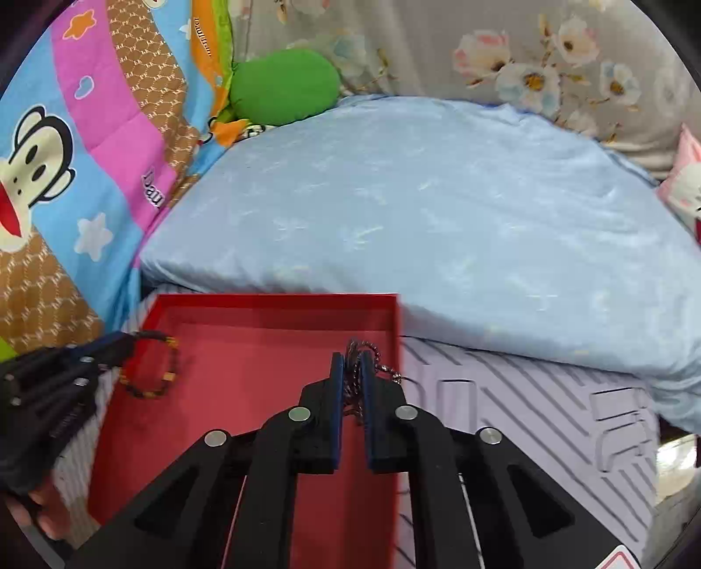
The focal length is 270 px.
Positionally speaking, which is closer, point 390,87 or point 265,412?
point 265,412

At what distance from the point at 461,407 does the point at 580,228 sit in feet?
0.960

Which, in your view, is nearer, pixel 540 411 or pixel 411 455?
pixel 411 455

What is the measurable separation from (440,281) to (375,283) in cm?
5.6

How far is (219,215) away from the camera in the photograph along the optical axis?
1.081 feet

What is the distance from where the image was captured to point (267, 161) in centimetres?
44.1

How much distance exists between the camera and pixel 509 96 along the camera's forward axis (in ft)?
1.859

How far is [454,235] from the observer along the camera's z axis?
0.261 m

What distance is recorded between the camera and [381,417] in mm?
77

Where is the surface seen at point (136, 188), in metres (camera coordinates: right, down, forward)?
(-0.323, -0.160, 0.289)

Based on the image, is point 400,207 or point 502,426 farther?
point 400,207

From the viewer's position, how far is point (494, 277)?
222 mm

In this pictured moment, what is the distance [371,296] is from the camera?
0.204 m

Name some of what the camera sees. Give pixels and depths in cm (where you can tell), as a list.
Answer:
- thin beaded chain [355, 385]
- light blue quilt [438, 210]: 29.1 cm

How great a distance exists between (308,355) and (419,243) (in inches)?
5.89

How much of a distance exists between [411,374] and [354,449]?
0.074m

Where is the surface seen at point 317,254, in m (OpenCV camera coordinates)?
(-0.033, -0.039, 0.259)

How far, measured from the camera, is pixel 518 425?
0.163 metres
